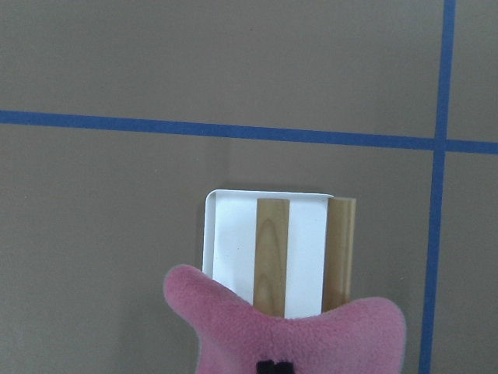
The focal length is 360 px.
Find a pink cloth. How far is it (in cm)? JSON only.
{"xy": [356, 338], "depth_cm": 16.3}
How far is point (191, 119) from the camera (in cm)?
28.9
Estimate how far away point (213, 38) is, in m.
0.29
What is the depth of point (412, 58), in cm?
29.9
